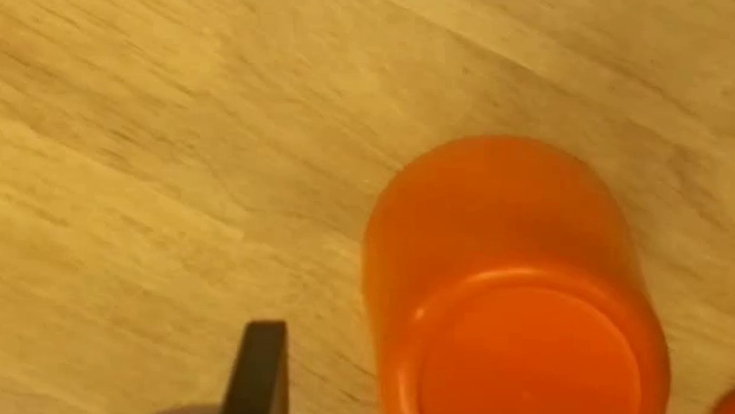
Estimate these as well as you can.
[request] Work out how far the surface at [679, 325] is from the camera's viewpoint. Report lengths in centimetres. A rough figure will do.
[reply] I'd say 25 cm.
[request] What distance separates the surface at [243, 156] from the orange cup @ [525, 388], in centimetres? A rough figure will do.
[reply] approx 12 cm
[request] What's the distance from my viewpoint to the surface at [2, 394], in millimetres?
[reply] Estimated at 271 mm.
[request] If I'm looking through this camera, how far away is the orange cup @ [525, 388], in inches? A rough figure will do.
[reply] Looks like 6 in.
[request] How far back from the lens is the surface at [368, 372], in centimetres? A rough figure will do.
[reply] That's 26 cm.
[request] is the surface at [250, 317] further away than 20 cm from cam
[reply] Yep
